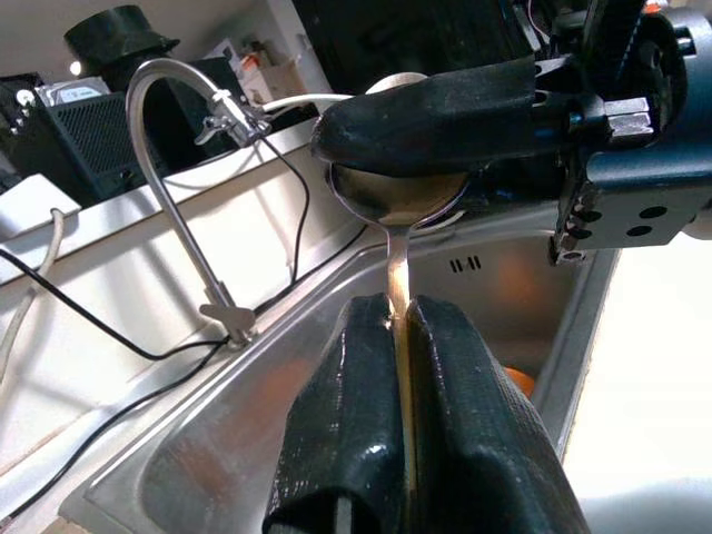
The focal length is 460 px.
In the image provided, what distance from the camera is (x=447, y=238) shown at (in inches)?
25.56

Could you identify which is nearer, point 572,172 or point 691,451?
point 572,172

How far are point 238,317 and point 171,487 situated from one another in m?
0.20

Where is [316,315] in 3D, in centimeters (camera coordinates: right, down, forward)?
(-5.9, 6.6, 63.7)

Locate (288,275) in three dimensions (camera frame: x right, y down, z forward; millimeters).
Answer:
(-116, 11, 749)

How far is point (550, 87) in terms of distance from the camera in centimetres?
11.2

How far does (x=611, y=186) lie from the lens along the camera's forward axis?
0.333 ft

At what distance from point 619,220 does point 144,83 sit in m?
0.49

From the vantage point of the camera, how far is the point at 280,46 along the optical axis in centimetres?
83.9

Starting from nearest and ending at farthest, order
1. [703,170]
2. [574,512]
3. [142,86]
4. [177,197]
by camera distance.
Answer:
[574,512] → [703,170] → [142,86] → [177,197]

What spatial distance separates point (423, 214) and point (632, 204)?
51 mm

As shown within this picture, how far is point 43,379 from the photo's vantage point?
1.601ft

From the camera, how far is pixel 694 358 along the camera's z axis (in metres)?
0.26

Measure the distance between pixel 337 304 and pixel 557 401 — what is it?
423 mm

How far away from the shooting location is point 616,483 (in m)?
0.21

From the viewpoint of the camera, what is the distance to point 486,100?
0.11 m

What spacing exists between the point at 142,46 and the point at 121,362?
1.688 feet

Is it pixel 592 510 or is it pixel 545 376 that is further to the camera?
pixel 545 376

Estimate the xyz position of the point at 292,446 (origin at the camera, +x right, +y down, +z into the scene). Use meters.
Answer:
(-0.009, 0.024, 0.061)

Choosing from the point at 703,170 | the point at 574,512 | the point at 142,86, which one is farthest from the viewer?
the point at 142,86

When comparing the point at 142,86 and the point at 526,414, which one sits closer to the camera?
the point at 526,414

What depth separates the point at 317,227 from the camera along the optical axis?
0.82 meters

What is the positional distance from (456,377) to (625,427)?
224mm
